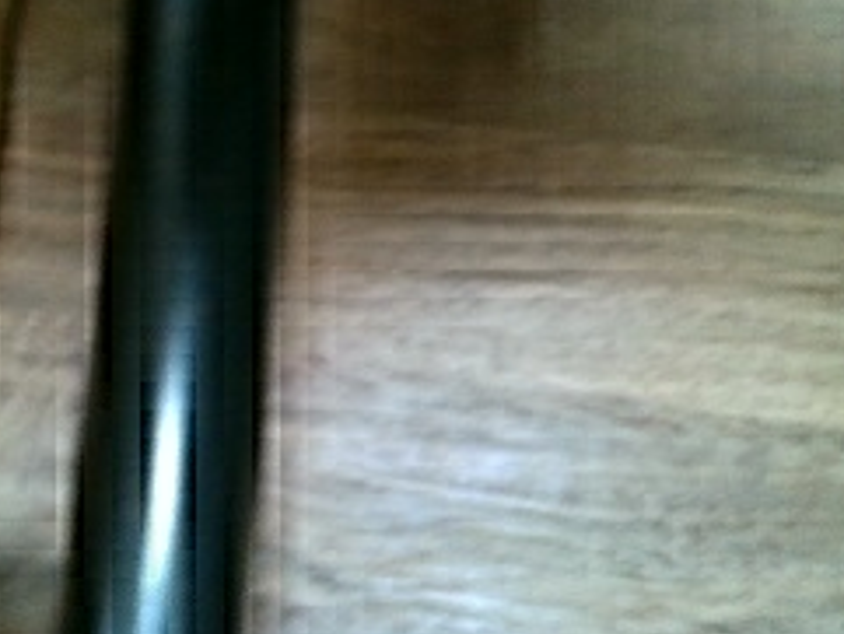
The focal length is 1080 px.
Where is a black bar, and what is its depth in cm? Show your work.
Location: (173, 429)
Edge pixels: (108, 233), (271, 250)
Apparent size = √((271 − 108)² + (250 − 233)²) = 164 px
True size ≈ 1.9 cm
Depth = focal length × true size / apparent size = 1080 × 1.9 / 164 = 12.5 cm
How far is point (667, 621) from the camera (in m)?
0.179
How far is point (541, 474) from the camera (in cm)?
18.4
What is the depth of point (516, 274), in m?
0.188
